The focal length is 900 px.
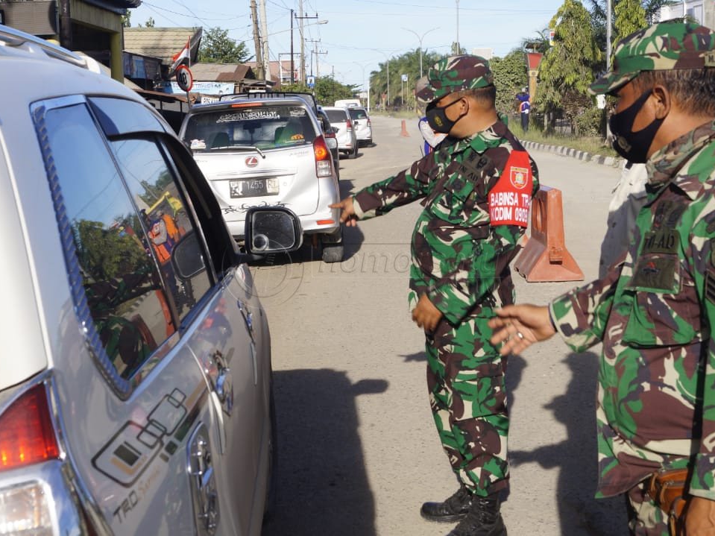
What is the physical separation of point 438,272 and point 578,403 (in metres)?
2.15

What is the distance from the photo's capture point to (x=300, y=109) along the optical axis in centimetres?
1019

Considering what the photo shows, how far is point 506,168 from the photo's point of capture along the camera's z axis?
11.4ft

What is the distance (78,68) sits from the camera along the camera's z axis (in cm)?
234

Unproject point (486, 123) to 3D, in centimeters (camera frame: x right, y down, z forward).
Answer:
(52, -58, 361)

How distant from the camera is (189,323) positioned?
7.91 feet

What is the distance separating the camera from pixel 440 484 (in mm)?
4372

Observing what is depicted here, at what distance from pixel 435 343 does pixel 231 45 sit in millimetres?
61033

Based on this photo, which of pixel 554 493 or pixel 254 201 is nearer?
pixel 554 493

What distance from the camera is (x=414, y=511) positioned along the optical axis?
4.09 meters

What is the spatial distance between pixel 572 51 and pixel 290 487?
104ft

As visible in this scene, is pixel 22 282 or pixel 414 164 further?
pixel 414 164

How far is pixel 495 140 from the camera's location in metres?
3.58

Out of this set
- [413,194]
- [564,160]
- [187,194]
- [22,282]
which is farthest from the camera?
[564,160]

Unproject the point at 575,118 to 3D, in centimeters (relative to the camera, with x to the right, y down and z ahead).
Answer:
(767, -528, 3172)

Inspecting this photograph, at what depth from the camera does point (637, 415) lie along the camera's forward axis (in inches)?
84.9

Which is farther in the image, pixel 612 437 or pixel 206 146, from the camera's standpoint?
pixel 206 146

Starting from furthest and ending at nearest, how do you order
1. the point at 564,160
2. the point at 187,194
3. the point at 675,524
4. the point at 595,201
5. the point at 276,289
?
the point at 564,160, the point at 595,201, the point at 276,289, the point at 187,194, the point at 675,524

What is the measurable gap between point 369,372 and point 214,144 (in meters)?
4.58

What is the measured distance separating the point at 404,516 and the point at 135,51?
33.3m

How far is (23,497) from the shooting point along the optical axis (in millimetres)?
1278

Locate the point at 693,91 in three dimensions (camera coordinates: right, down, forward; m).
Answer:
(0.79, -0.42, 2.12)

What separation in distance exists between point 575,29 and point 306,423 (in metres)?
31.1
